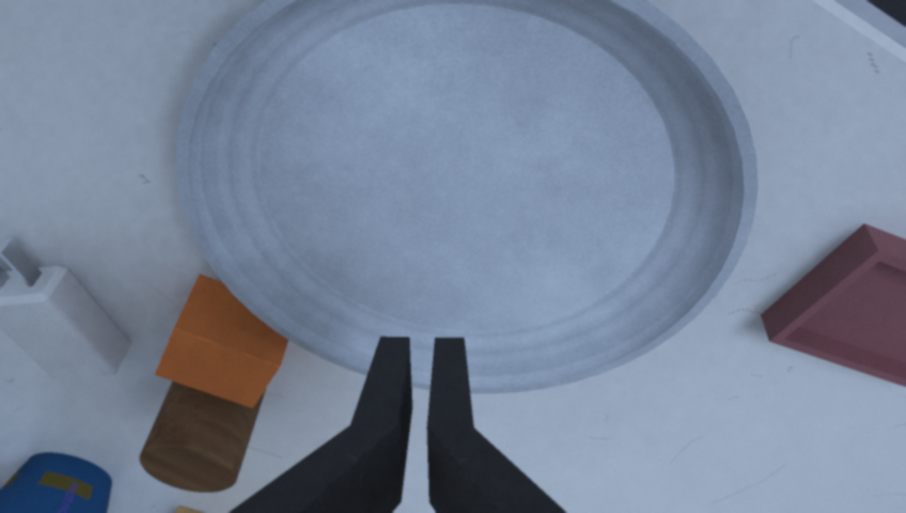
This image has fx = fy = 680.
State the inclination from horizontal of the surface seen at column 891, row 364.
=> 89 deg.
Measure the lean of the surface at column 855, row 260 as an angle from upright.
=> 1 deg.
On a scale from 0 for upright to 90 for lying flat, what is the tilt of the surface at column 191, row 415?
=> 0 deg.
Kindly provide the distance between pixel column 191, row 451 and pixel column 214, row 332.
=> 5 cm.
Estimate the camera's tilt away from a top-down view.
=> 45 deg.
